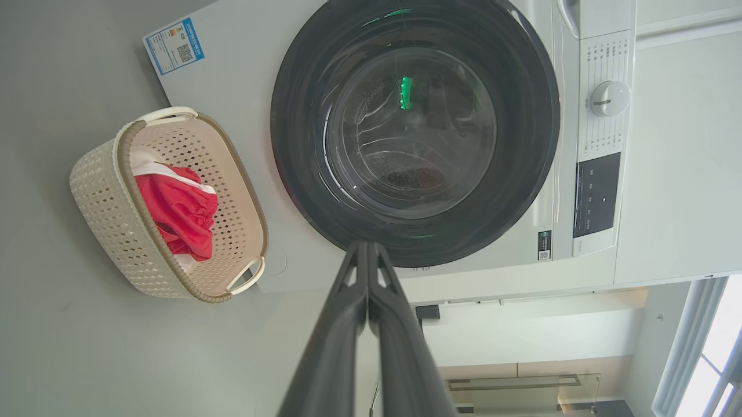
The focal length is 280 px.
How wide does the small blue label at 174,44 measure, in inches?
2.6 inches.
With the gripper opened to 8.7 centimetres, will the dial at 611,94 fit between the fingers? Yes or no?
Yes.
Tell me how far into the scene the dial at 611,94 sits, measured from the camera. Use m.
0.440 metres.
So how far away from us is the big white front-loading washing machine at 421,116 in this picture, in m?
0.486 metres.
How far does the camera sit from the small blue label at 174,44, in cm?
45.5 centimetres.
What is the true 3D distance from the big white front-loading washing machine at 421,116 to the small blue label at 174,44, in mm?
437 millimetres.
